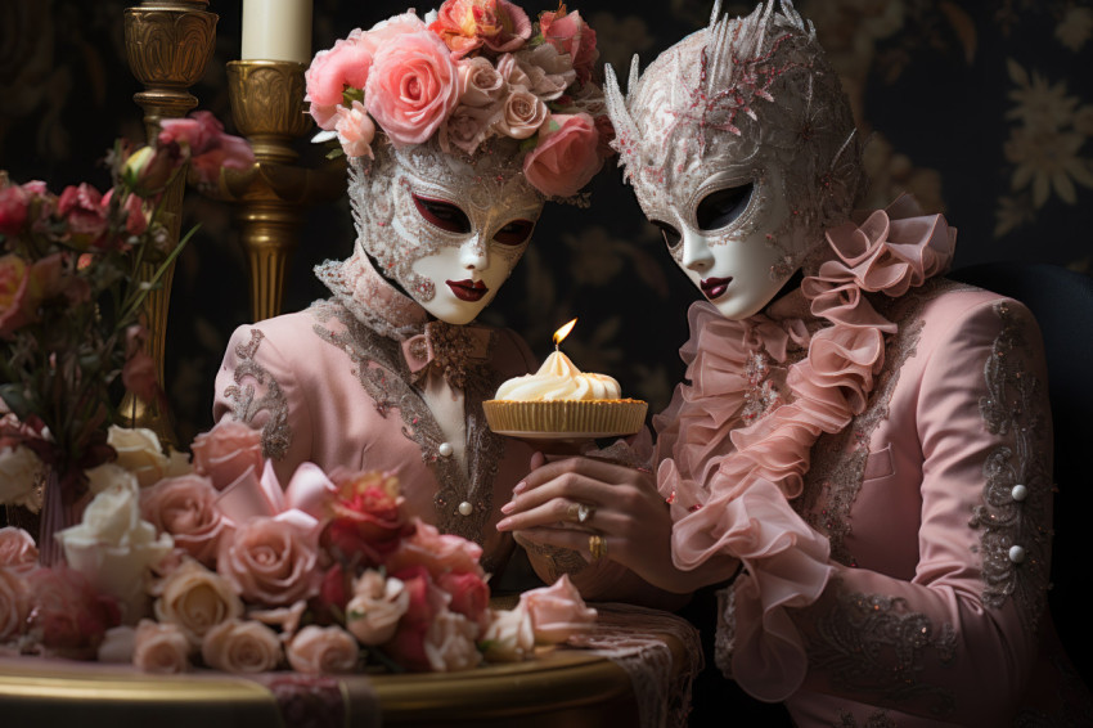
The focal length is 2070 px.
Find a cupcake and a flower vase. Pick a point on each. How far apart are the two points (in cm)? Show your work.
Cupcake: at (563, 404), depth: about 170.3 cm
Flower vase: at (54, 520), depth: about 157.7 cm
Difference across the image: about 39.8 cm
Depth difference = 170.3 - 157.7 = 12.6 cm
Straight-line distance = sqrt(difference across the image^2 + depth difference^2) = sqrt(39.8^2 + 12.6^2) = 41.7 cm
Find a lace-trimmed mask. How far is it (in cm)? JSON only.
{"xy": [444, 221], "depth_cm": 192.3}
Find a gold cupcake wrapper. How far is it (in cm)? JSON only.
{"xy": [566, 416], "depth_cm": 171.0}
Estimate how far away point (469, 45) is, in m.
1.90
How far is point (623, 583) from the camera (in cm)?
192.3
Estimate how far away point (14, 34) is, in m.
2.34
